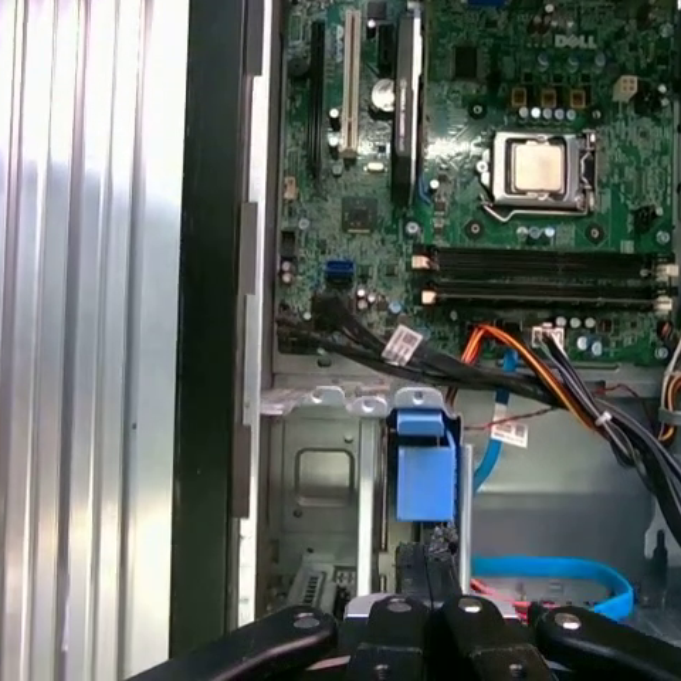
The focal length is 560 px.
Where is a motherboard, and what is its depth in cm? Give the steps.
Pixel: (477, 170)
Edge pixels: (283, 183), (674, 183)
Size in the image = 674 - 283 = 391 px
Physical size ≈ 24.3 cm
Distance = focal length · physical size / size in the image = 560 · 24.3 / 391 = 34.8 cm
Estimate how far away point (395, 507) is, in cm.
20.6
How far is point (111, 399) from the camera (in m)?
0.358
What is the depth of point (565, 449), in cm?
36.4
